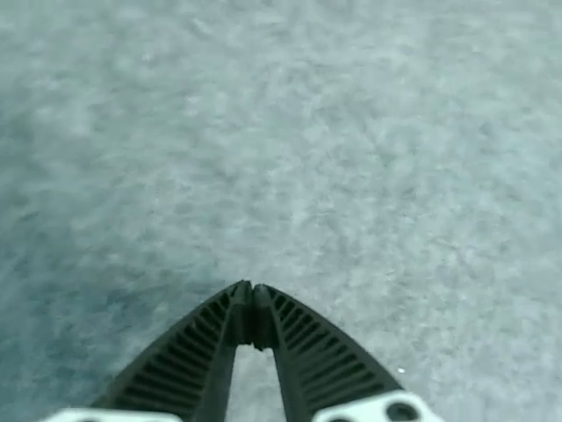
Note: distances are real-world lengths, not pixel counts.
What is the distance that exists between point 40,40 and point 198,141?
0.074 meters

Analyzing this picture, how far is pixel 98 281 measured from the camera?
0.140 m

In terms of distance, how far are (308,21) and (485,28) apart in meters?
0.098

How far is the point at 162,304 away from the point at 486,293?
0.433 ft

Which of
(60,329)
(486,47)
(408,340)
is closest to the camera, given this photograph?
(60,329)

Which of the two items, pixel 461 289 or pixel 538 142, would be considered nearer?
pixel 461 289

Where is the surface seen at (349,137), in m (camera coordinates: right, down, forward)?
(0.025, -0.033, 0.176)

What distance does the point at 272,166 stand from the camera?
0.164 meters

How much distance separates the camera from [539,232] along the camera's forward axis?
0.182 m

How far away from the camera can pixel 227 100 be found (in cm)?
16.8

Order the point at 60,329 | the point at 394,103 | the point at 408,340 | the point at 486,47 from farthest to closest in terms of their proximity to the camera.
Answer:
1. the point at 486,47
2. the point at 394,103
3. the point at 408,340
4. the point at 60,329

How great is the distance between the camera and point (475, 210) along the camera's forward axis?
17.8 cm

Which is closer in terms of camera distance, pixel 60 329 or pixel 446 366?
pixel 60 329

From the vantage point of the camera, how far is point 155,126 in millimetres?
159

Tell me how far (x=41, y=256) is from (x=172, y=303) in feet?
0.157

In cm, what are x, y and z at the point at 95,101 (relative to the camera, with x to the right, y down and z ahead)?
(-7.7, -4.3, 15.6)

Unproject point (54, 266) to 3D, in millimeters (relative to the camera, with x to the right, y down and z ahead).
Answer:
(-83, 19, 138)

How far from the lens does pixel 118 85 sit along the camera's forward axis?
0.160 m

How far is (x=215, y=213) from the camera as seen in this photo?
0.154 m

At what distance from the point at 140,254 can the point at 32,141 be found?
0.059 metres

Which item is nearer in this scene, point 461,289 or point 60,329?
point 60,329

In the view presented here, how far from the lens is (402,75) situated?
0.191 meters

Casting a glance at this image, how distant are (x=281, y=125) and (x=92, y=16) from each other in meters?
0.091
